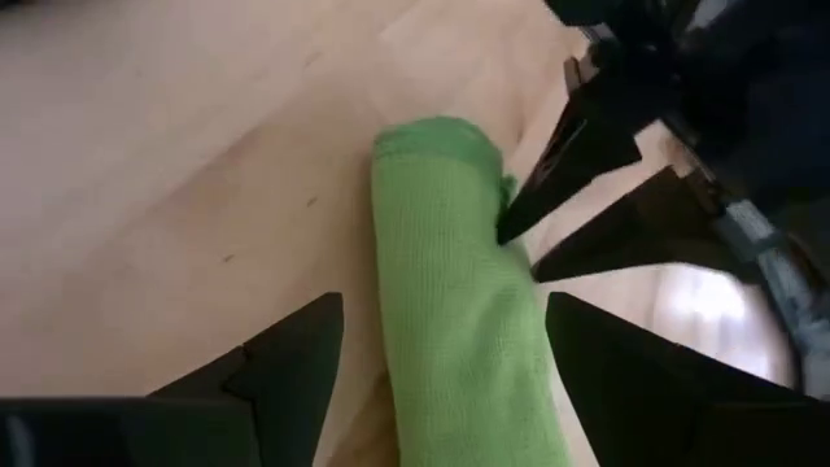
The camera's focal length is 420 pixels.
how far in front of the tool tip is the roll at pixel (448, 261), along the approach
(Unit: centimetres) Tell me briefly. It's 4.4 cm.
